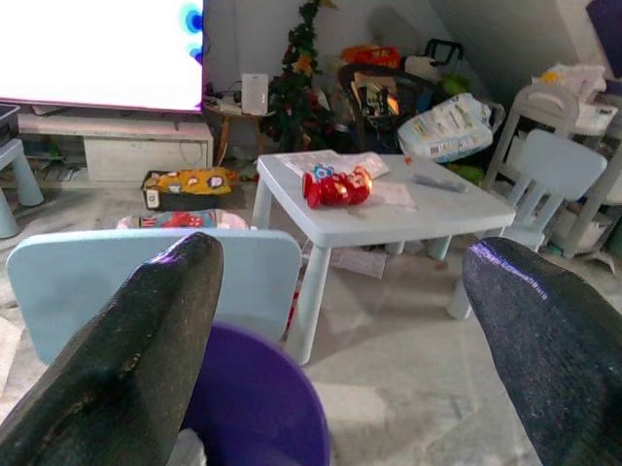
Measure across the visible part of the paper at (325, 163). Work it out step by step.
Physical size ≈ 34.9 cm
Edge pixels: (283, 162), (386, 165)
Apparent size = √((386 − 283)² + (165 − 162)²) = 103 px
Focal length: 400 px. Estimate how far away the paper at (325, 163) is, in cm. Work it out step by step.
Distance = focal length × physical size / apparent size = 400 × 34.9 / 103 = 135.5 cm
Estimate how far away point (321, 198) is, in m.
1.023
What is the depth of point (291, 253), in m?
0.586
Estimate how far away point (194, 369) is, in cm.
8.3
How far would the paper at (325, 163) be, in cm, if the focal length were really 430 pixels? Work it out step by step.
Distance = focal length × physical size / apparent size = 430 × 34.9 / 103 = 145.7 cm
